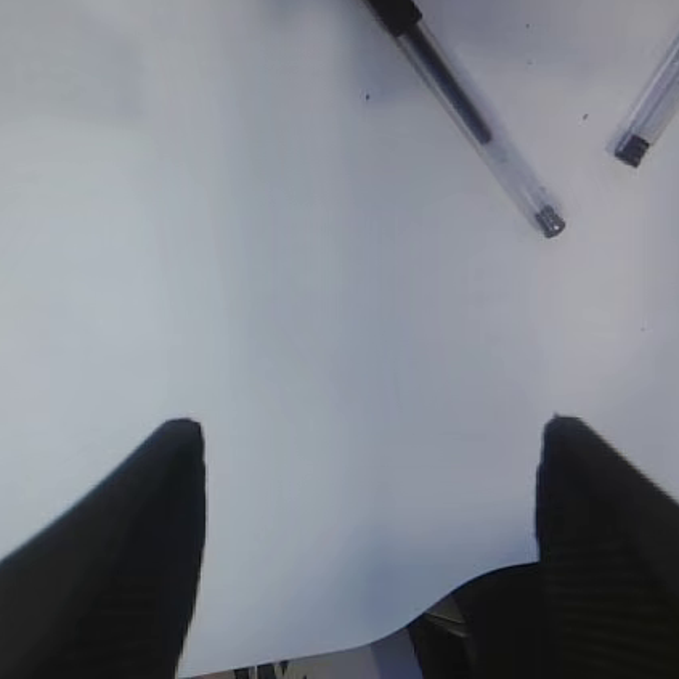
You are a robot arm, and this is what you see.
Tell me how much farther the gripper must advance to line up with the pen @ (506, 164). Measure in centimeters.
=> About 15.3 cm.
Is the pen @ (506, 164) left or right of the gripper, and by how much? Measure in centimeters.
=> Approximately 4.5 cm to the right.
